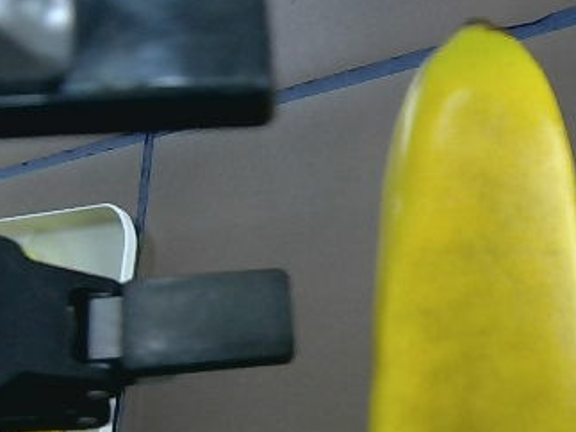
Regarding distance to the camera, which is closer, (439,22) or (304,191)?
(439,22)

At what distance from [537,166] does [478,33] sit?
0.028 m

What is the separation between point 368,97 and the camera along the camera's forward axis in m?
0.484

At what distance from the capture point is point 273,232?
20.09 inches

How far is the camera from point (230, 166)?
55.1 centimetres

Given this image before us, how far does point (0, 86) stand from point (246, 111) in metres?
0.045

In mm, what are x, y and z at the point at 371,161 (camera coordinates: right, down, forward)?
(48, -31, 470)

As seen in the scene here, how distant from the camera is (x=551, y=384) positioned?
10.4 cm

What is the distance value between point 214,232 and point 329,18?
0.154m

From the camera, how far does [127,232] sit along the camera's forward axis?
23.45 inches

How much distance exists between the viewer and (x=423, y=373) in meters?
0.108

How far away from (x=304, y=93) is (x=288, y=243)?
0.095 metres

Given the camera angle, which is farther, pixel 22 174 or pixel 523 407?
pixel 22 174

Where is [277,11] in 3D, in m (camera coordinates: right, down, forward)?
(-0.006, -0.134, 0.557)

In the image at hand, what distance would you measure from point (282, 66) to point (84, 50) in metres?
0.383

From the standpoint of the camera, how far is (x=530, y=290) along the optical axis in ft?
0.353

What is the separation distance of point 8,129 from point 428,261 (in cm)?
9.3

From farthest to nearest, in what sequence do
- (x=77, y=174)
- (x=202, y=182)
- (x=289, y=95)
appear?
(x=77, y=174) → (x=202, y=182) → (x=289, y=95)

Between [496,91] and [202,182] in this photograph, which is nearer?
[496,91]

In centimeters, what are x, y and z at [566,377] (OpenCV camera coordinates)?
(3.7, 2.1, 10.4)

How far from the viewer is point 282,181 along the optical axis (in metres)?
0.515

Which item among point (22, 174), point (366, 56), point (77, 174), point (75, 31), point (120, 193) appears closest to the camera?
point (75, 31)

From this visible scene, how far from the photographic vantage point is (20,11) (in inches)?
6.00
